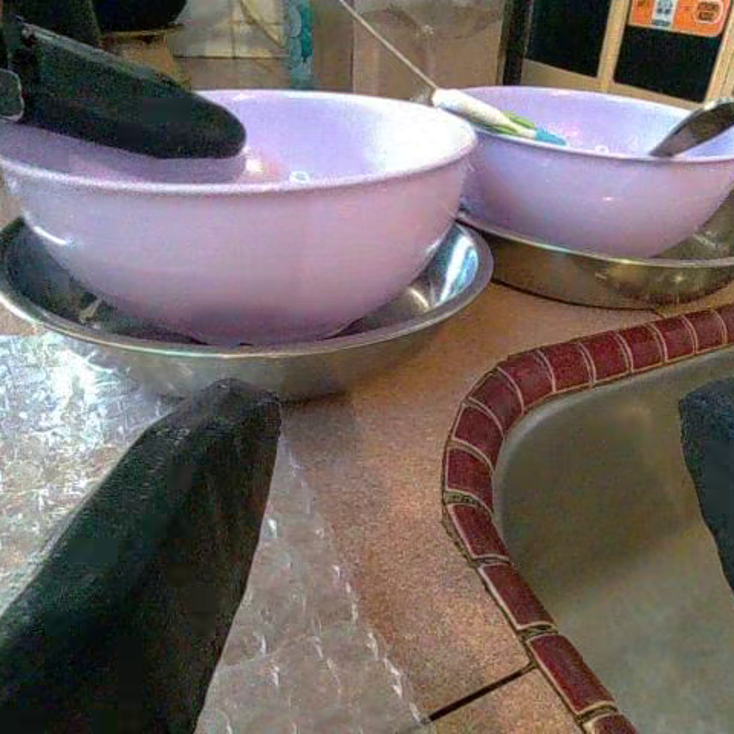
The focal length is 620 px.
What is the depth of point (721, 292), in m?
0.288
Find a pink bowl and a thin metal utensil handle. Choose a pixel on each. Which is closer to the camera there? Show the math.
Pink bowl: at (302, 233), depth: about 15.1 cm
Thin metal utensil handle: at (376, 37), depth: about 37.3 cm
Compare the depths: 15.1 < 37.3
Answer: pink bowl
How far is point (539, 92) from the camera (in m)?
0.335
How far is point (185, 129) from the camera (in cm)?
21.3
